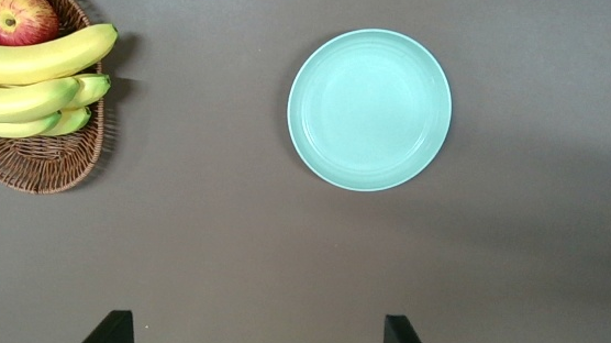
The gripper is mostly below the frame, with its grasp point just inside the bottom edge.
In the wrist camera image, the vertical offset of the shallow mint-green plate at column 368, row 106 from the gripper's pointing line is 4.7 inches up.
Relative to my fingers, the shallow mint-green plate is on my right.
From where the picture was taken, the shallow mint-green plate is about 21.3 inches away.
